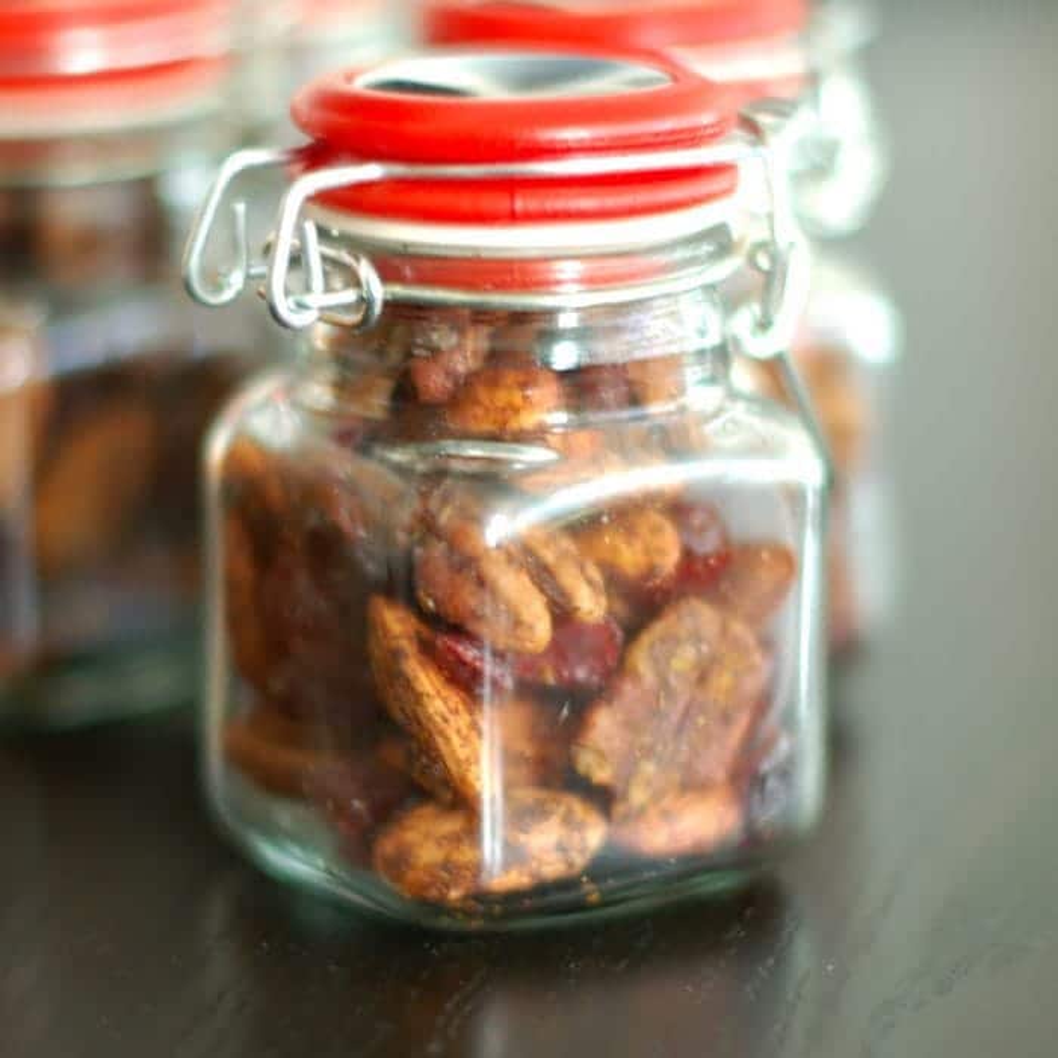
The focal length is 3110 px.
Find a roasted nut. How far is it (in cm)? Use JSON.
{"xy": [458, 856], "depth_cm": 30.9}
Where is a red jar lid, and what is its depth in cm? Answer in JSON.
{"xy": [516, 132], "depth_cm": 29.8}
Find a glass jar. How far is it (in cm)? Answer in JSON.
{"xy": [514, 507], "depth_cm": 30.7}
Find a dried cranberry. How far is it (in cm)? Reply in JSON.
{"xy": [544, 668], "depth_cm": 30.9}
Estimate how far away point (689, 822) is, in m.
0.319
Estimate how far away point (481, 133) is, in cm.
29.8
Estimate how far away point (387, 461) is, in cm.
31.5
